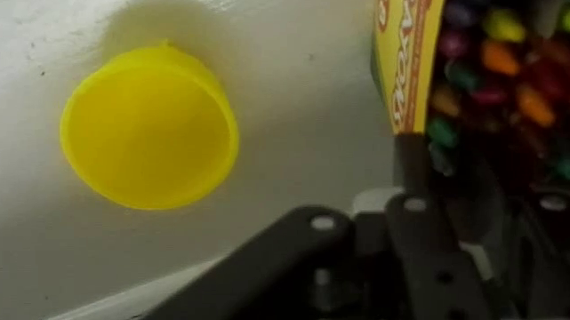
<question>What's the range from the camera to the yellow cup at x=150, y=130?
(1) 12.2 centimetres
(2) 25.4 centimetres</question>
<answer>2</answer>
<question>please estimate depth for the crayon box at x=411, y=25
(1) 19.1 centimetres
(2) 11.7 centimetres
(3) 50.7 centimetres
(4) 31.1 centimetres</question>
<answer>1</answer>
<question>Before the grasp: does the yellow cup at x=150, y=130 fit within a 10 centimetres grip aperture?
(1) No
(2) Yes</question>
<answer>2</answer>
